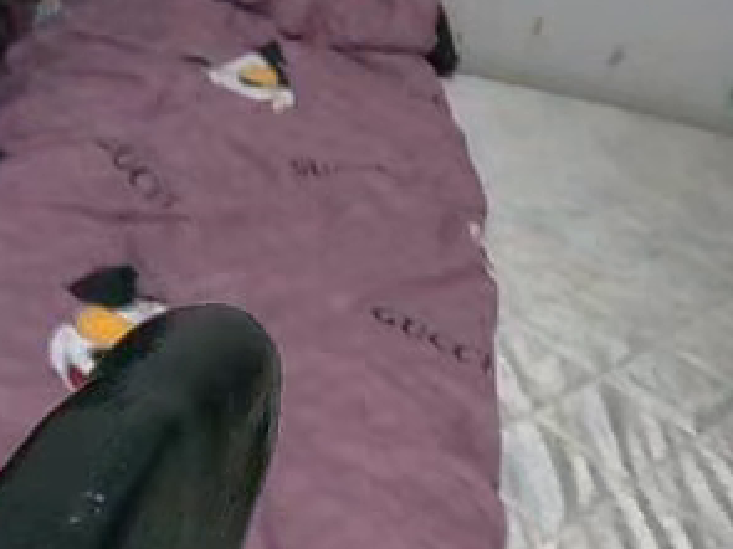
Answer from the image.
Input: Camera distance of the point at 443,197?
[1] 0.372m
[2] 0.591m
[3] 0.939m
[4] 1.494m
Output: [3] 0.939m
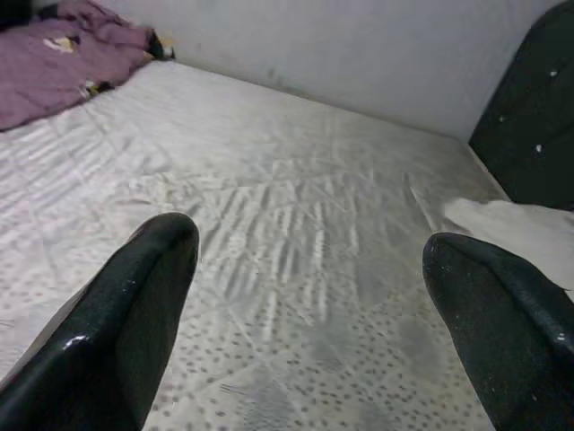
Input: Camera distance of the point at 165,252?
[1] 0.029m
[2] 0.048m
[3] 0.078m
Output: [3] 0.078m
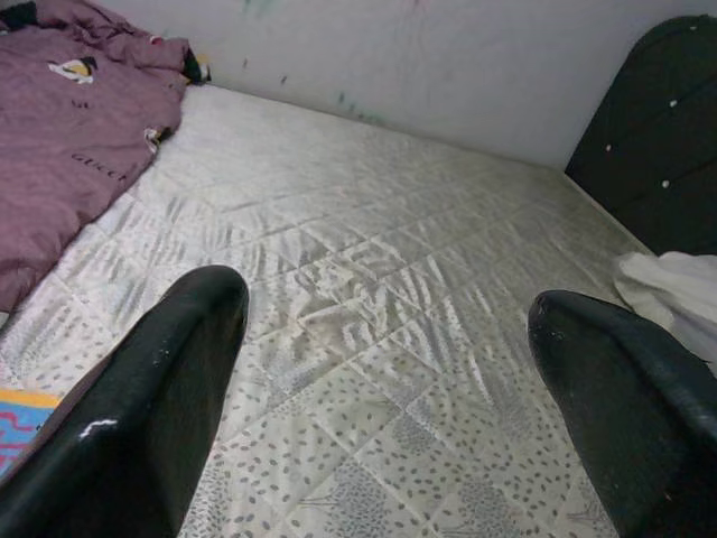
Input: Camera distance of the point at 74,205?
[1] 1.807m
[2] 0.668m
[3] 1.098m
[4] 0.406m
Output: [2] 0.668m
